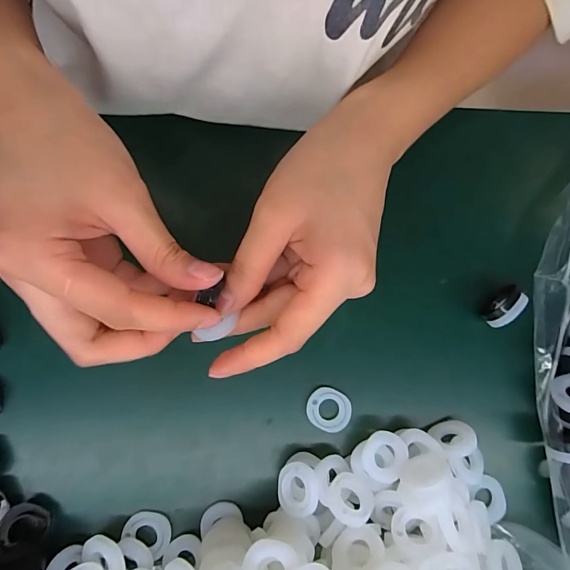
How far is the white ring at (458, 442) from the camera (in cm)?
23.7
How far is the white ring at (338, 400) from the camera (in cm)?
24.0
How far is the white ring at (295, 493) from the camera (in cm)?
21.4
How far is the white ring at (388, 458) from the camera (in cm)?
22.2
